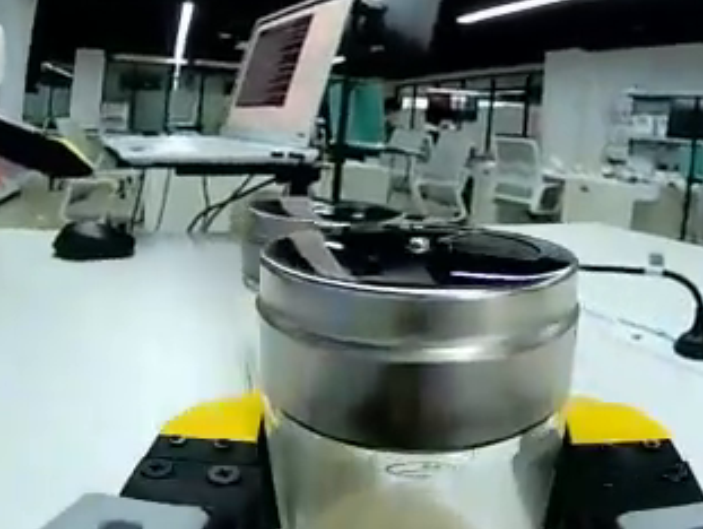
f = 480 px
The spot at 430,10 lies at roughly 1.7 m from the camera.
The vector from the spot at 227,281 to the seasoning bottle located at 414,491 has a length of 0.4 m.
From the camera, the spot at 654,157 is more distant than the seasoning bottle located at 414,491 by 4.5 m.
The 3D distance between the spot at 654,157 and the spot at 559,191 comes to 2.1 m.
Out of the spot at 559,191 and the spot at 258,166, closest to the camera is the spot at 258,166.
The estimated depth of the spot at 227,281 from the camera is 0.5 m.
